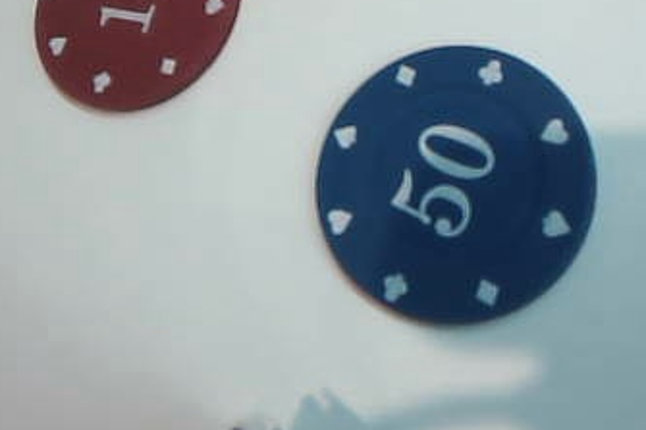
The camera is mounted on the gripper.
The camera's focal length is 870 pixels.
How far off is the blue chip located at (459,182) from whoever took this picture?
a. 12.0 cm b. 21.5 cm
a
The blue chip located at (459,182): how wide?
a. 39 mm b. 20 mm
a
